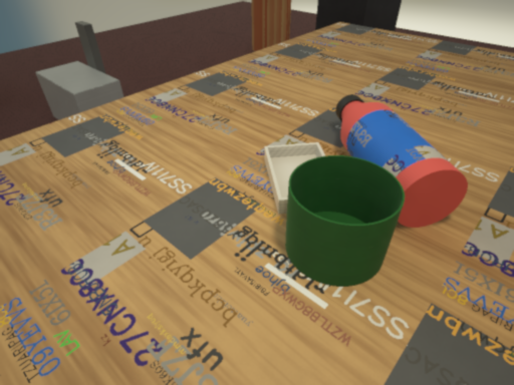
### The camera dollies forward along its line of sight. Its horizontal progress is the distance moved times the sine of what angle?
About 51 degrees

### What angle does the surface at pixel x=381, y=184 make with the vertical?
About 0 degrees

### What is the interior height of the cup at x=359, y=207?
About 2.1 inches

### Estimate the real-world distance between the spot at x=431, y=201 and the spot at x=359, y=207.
About 2.0 inches

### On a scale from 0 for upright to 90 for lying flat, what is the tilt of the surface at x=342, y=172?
About 0 degrees

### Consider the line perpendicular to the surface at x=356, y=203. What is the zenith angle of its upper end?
About 90 degrees

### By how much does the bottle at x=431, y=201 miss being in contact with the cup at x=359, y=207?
About 0.4 inches

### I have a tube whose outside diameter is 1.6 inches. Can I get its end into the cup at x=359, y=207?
Yes

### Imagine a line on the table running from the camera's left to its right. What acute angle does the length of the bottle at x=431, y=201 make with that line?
About 80 degrees

